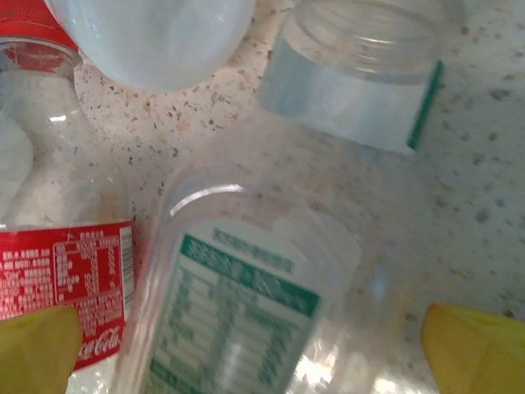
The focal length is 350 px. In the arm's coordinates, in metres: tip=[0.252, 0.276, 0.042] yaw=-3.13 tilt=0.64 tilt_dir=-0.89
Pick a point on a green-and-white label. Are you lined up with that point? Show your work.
Green-and-white label: pixel (238, 316)
Where the gripper would land if lowered straight down: (250, 324)
Offset right in the picture ≈ 0.011 m (as if seen from straight overhead; perspective puts the point's pixel left of the landing spot)
Offset up in the picture ≈ 0.012 m
Picture right, in the arm's axes = (cos(yaw), sin(yaw)) = (cos(-3.13), sin(-3.13)) = (-1.000, -0.012)
Picture up, in the arm's axes = (-sin(yaw), cos(yaw)) = (0.012, -1.000)
Move = offset right * picture right + offset up * picture up = 0.011 * (-1.000, -0.012) + 0.012 * (0.012, -1.000) = (-0.011, -0.012) m
Goal = tip + move = (0.252, 0.276) + (-0.011, -0.012) = (0.241, 0.264) m
Distance to move = sqrt((-0.011)^2 + (-0.012)^2) = 0.016 m
Lined up (within 0.02 m)? 0.016 < 0.02, so yes
